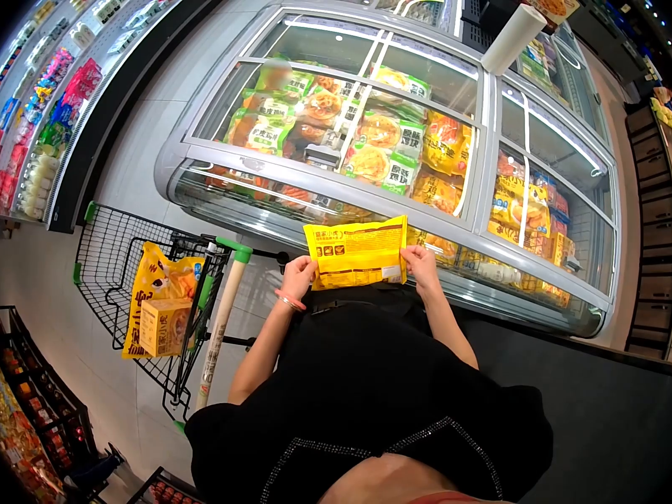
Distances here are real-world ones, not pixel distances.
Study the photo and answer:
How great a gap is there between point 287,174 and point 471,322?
0.95 m

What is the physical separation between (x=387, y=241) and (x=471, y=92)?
0.77 m

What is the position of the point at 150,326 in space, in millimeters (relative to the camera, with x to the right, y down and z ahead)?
(-464, 185, 502)

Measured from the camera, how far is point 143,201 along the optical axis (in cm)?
144.4

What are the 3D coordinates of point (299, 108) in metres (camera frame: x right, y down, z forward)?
(-0.468, -1.784, 2.847)

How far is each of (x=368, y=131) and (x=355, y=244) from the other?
1.684ft

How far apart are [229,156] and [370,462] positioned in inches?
24.46

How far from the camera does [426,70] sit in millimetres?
991

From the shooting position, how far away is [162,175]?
0.59m

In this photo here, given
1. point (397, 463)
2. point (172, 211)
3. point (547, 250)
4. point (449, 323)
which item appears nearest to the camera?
point (397, 463)

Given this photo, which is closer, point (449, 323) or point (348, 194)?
point (449, 323)

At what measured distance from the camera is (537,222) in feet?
2.77

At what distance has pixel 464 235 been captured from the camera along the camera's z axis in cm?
55.8

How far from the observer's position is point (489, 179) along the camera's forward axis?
565 millimetres

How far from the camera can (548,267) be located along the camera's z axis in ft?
1.78

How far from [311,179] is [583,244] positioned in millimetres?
1303

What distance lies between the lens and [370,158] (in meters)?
0.78

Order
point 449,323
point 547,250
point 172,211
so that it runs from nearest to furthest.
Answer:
point 449,323
point 547,250
point 172,211

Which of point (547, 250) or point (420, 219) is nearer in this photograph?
point (420, 219)

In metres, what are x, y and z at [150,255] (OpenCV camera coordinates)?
(-0.483, 0.010, 0.546)

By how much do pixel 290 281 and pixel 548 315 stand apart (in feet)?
3.11

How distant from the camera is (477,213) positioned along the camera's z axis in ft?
1.84

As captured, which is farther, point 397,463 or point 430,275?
point 430,275
